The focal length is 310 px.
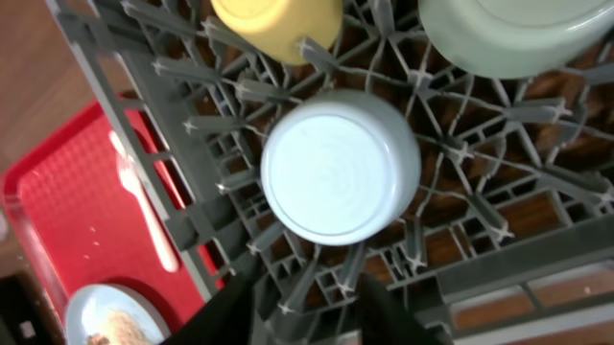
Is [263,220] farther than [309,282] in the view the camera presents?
Yes

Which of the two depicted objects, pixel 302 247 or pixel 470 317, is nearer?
pixel 470 317

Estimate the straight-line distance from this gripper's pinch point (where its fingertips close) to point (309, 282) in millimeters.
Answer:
204

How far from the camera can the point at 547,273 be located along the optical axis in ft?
0.653

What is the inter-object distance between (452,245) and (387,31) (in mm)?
188

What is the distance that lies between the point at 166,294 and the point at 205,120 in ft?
0.855

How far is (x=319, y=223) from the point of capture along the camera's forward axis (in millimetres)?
213

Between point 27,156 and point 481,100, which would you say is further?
point 27,156

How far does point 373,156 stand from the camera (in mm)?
194

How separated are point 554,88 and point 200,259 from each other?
30.2 cm

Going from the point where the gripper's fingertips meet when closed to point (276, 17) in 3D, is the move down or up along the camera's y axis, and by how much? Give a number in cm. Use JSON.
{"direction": "up", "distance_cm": 12.4}

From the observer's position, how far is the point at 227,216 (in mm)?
305

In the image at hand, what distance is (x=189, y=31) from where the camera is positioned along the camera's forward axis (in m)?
0.301

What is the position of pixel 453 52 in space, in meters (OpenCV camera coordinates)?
(0.096, -0.077, 0.200)

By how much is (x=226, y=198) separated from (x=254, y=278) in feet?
0.271

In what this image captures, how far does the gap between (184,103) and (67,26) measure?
10.9 cm

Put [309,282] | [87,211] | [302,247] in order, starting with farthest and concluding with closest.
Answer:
[87,211] → [302,247] → [309,282]

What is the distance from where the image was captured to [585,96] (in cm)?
22.1

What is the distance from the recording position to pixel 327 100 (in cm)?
20.2

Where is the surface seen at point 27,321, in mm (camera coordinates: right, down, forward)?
(-425, 231, 475)

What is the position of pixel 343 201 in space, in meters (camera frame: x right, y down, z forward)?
(0.026, 0.020, 0.204)

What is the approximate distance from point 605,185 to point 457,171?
89 mm

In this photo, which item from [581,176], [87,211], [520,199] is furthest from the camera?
[87,211]

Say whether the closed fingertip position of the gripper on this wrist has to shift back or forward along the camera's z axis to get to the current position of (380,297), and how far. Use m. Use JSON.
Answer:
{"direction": "back", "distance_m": 0.021}

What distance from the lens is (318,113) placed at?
0.199 metres

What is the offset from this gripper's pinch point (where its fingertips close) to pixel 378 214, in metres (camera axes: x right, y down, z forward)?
(0.048, -0.007, 0.106)

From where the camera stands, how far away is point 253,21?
18.2 centimetres
